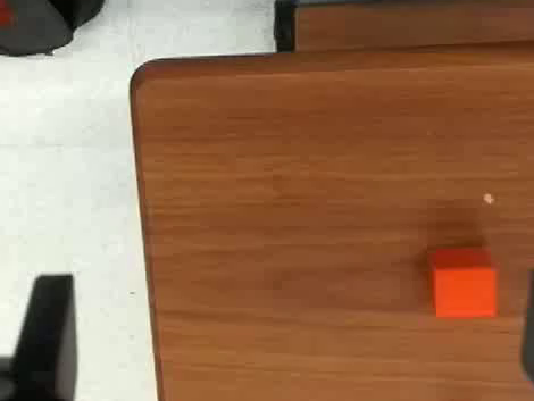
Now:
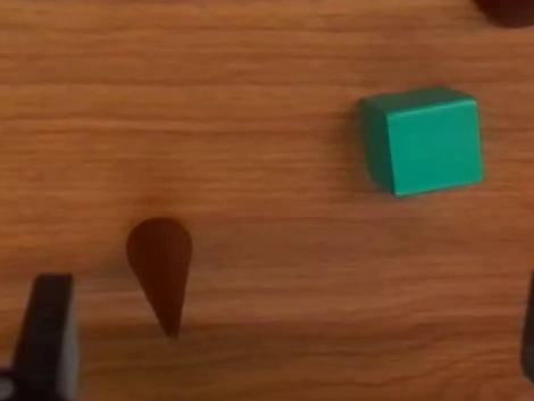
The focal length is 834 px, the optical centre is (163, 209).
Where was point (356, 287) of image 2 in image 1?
out of view
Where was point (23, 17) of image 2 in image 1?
[389, 324]
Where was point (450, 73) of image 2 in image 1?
out of view
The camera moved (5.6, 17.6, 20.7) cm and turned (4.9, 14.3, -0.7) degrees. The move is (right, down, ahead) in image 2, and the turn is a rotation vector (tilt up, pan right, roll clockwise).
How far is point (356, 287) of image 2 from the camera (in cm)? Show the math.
Match in image 1: out of view, so can't triangulate
Depth by eye ~ 31.6 cm
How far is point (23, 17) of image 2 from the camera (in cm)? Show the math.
Match in image 1: (389, 324)
Lens distortion: small
Without the rotation = (389, 324) rotated by (-4.9, -14.3, 0.7) degrees = (175, 394)
Disparity in y = 394 - 17 = 377 px
Pixels from centre = 394 - 209 = 185 px
Depth = (focal length * move down - pixels from centre * move ahead) / disparity = (834 * 17.6 - 185 * 20.7) / 377 = (14678.4 - 3829.5) / 377 = 10848.9 / 377 = 28.8 cm
